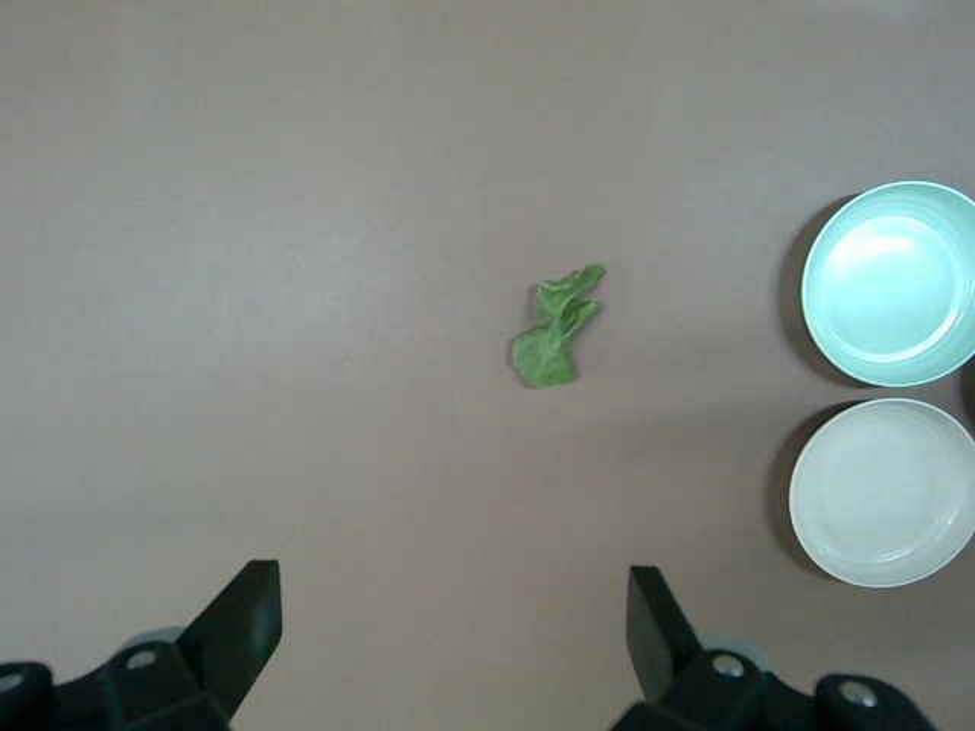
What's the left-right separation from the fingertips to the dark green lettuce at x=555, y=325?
About 7.0 cm right, I think.
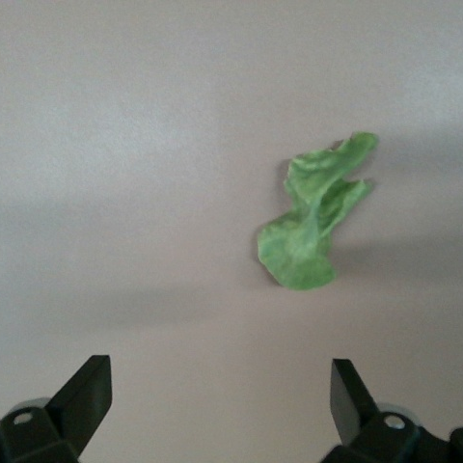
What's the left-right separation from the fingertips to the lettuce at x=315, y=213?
About 6.0 cm right, I think.
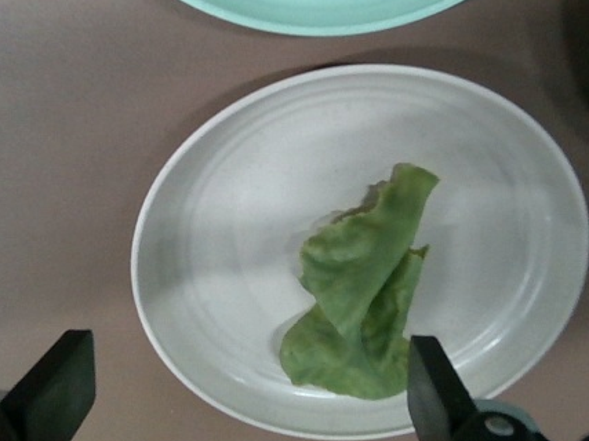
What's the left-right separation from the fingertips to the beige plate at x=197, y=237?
About 3.0 cm left, I think.
